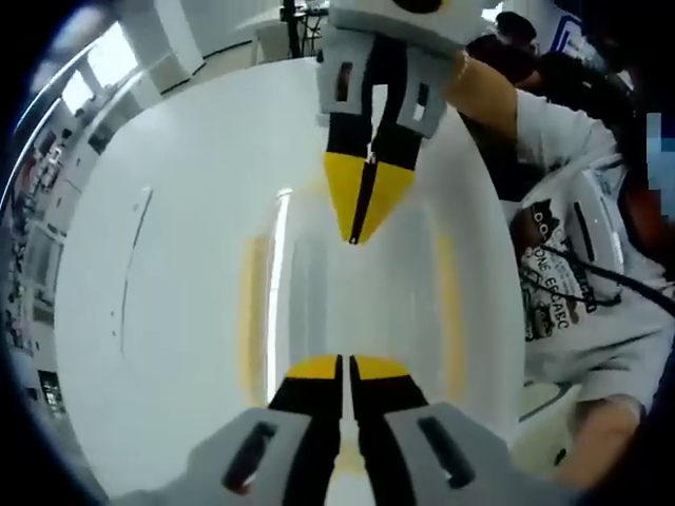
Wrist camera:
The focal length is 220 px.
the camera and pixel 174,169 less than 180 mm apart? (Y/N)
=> N.
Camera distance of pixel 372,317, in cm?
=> 20.5 cm.
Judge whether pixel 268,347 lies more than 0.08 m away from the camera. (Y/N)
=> Y.
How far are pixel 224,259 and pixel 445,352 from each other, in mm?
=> 259 mm.
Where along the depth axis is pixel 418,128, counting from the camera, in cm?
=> 10.1 cm.
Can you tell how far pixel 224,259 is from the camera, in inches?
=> 9.1 in.
